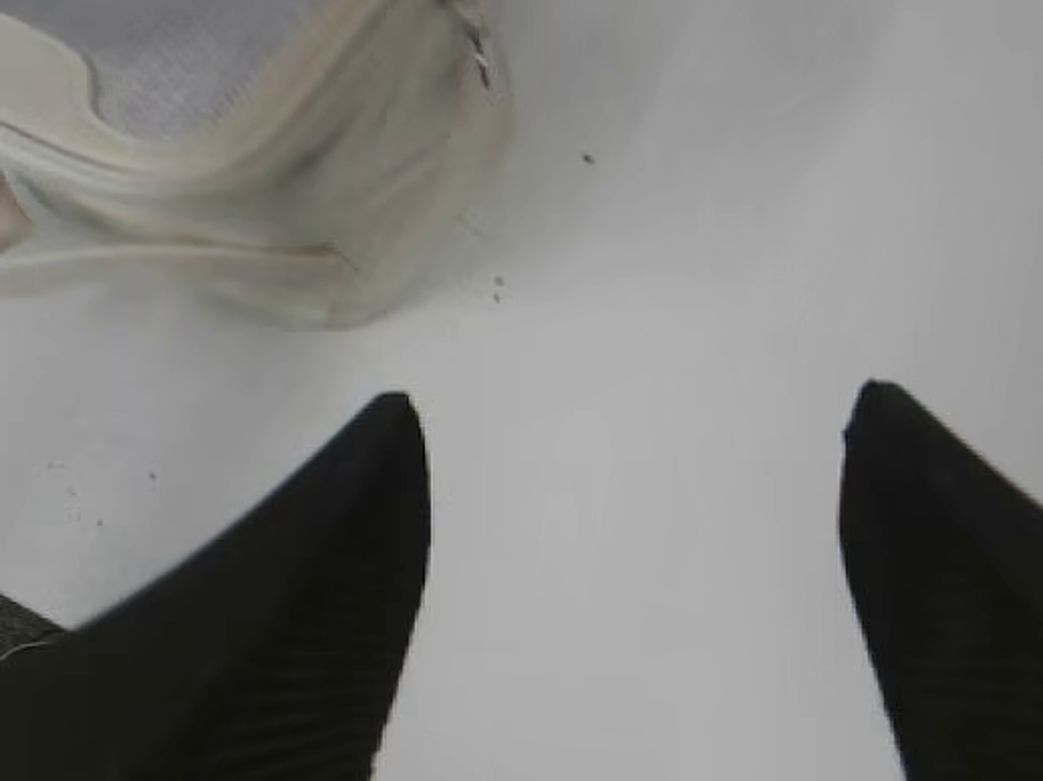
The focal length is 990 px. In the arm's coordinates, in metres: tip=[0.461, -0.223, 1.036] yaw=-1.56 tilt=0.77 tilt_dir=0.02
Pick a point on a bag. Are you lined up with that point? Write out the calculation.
Bag: pixel (303, 160)
Spot straight below the gripper: (634, 566)
Error right in the image ≈ -0.092 m
Error up in the image ≈ 0.103 m
Image right, in the arm's axes = (cos(yaw), sin(yaw)) = (cos(-1.56), sin(-1.56)) = (0.011, -1.000)
Image up, in the arm's axes = (-sin(yaw), cos(yaw)) = (1.000, 0.011)
Move = error right · image right + error up · image up = -0.092 · (0.011, -1.000) + 0.103 · (1.000, 0.011) = (0.102, 0.093) m
Target = tip + move = (0.461, -0.223) + (0.102, 0.093) = (0.563, -0.130) m
Distance to move = √(0.102² + 0.093²) = 0.138 m
Lined up (within 0.02 m)? 0.138 ≥ 0.02, so no
